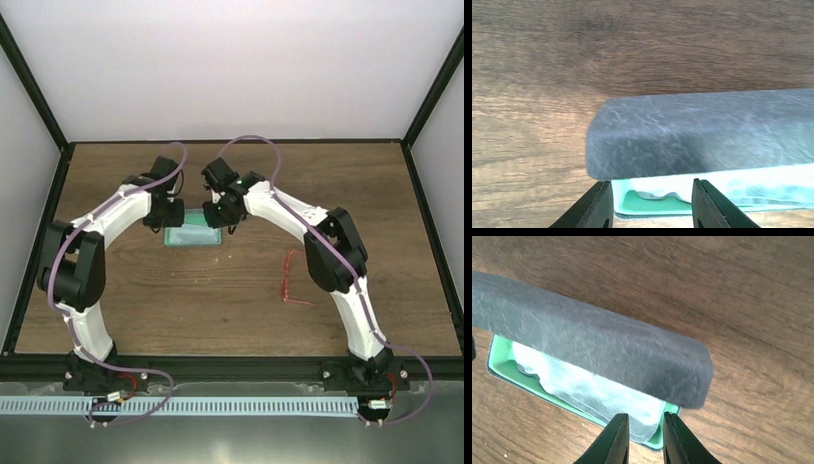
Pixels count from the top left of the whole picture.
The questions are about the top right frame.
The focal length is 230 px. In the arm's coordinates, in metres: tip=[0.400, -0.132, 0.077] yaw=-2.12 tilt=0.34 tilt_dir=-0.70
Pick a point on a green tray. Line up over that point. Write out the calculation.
Green tray: pixel (655, 206)
Going straight down, the gripper lands at: (647, 149)
Gap right in the image ≈ 0.004 m
Gap up in the image ≈ -0.037 m
Image right, in the arm's axes = (cos(yaw), sin(yaw)) = (cos(-2.12), sin(-2.12)) = (-0.522, -0.853)
Image up, in the arm's axes = (-sin(yaw), cos(yaw)) = (0.853, -0.522)
Move = gap right × image right + gap up × image up = 0.004 × (-0.522, -0.853) + (-0.037) × (0.853, -0.522) = (-0.034, 0.016) m
Goal = tip + move = (0.400, -0.132) + (-0.034, 0.016) = (0.366, -0.116) m
Length of the move = √((-0.034)² + 0.016²) = 0.038 m
Lined up already (within 0.02 m)? 0.038 ≥ 0.02, so no
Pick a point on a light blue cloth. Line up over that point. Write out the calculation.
Light blue cloth: pixel (778, 181)
Going straight down, the gripper lands at: (647, 149)
Gap right in the image ≈ 0.091 m
Gap up in the image ≈ -0.024 m
Image right, in the arm's axes = (cos(yaw), sin(yaw)) = (cos(-2.12), sin(-2.12)) = (-0.522, -0.853)
Image up, in the arm's axes = (-sin(yaw), cos(yaw)) = (0.853, -0.522)
Move = gap right × image right + gap up × image up = 0.091 × (-0.522, -0.853) + (-0.024) × (0.853, -0.522) = (-0.068, -0.065) m
Goal = tip + move = (0.400, -0.132) + (-0.068, -0.065) = (0.332, -0.197) m
Length of the move = √((-0.068)² + (-0.065)²) = 0.094 m
Lined up already (within 0.02 m)? 0.094 ≥ 0.02, so no
